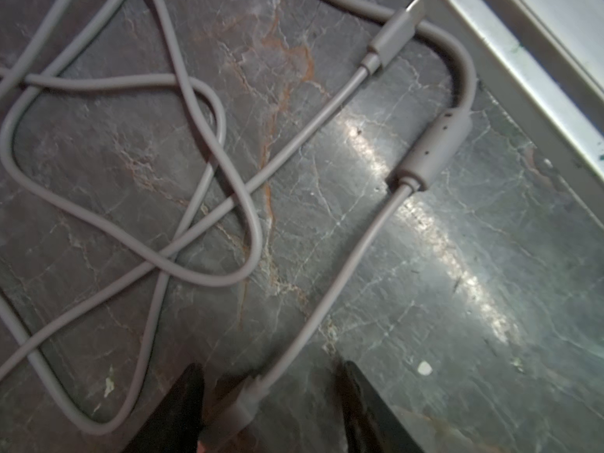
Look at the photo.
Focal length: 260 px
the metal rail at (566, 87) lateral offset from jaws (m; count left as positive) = -0.106
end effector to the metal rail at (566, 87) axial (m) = 0.042
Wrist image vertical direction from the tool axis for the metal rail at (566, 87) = up
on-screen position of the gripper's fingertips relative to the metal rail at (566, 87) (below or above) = below
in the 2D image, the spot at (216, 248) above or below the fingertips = above
